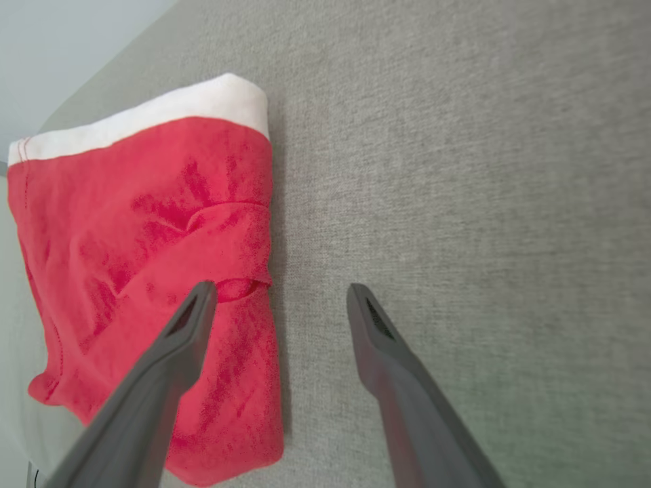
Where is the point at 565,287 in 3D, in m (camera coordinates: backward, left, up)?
(-0.096, -0.063, -0.012)

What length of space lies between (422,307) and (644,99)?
0.081 metres

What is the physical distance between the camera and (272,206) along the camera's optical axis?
14.8cm

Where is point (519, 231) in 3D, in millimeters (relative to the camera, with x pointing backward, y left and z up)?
(-103, -55, 4)

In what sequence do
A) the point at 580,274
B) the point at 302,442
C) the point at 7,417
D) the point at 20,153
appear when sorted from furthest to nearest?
the point at 7,417, the point at 20,153, the point at 302,442, the point at 580,274

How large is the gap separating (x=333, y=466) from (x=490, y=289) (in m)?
0.081

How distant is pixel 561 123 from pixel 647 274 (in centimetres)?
4.5

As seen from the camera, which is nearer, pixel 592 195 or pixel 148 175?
pixel 592 195

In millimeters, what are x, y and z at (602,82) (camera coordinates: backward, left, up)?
(-99, -77, 45)

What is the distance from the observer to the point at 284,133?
0.152 metres

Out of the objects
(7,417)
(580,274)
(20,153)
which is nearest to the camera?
(580,274)

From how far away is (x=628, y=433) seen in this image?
0.086 m

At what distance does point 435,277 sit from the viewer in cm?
11.1

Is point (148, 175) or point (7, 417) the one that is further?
point (7, 417)

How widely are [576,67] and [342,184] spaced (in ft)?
0.254

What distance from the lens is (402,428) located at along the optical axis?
0.069 m

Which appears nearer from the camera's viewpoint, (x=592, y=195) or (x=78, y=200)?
(x=592, y=195)

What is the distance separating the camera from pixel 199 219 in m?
0.132

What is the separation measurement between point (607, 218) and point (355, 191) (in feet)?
0.237

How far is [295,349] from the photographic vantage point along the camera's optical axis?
0.430ft

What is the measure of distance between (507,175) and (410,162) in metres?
0.030

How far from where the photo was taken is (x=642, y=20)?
9.7cm

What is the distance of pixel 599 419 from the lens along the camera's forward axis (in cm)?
8.9
